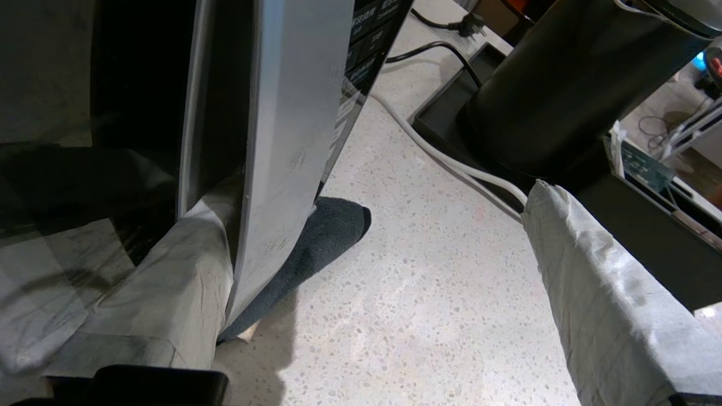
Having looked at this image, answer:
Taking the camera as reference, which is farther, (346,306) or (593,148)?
(593,148)

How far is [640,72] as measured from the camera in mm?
331

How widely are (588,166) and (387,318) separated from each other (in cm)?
25.7

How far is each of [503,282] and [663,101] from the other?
2.572m

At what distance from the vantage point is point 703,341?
77mm

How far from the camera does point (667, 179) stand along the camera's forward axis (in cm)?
42.1

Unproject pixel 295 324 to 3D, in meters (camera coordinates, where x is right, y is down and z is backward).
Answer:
(-0.046, 0.084, -0.272)

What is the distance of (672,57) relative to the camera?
31.8 centimetres

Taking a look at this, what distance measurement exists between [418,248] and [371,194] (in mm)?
63

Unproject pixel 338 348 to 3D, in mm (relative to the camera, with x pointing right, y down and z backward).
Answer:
(-16, 100, -272)

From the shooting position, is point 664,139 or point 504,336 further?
point 664,139

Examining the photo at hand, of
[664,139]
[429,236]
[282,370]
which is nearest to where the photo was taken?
[282,370]

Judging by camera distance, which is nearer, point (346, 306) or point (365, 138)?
point (346, 306)

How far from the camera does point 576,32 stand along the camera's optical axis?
340mm

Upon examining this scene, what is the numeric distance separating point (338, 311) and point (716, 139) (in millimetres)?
2234

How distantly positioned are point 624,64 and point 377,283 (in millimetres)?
268

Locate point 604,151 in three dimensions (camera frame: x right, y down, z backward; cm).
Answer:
(23.3, -4.9, -38.7)

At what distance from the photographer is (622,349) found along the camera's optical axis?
8.1 centimetres

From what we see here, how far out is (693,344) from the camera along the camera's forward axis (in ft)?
0.248

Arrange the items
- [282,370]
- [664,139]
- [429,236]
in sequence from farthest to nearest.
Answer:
[664,139] > [429,236] > [282,370]

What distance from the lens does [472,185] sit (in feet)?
1.364

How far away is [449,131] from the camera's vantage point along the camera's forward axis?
44.2cm

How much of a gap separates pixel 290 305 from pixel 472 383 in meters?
0.147
